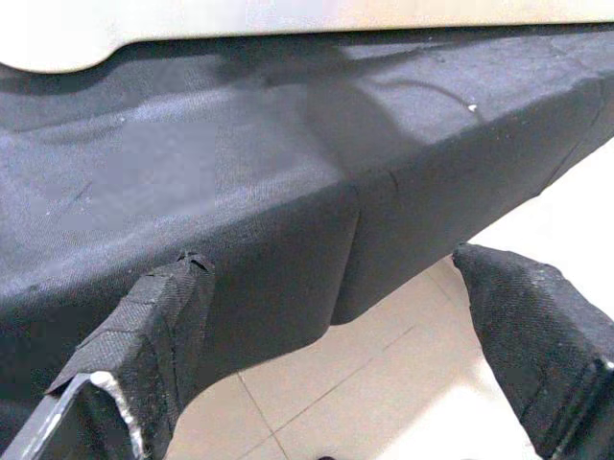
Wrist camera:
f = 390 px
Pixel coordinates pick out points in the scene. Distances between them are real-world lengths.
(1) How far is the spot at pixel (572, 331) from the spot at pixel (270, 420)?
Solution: 76.1 cm
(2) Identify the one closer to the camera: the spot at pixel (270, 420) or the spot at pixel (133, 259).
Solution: the spot at pixel (133, 259)
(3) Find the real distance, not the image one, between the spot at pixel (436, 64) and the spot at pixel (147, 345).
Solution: 24.7 cm
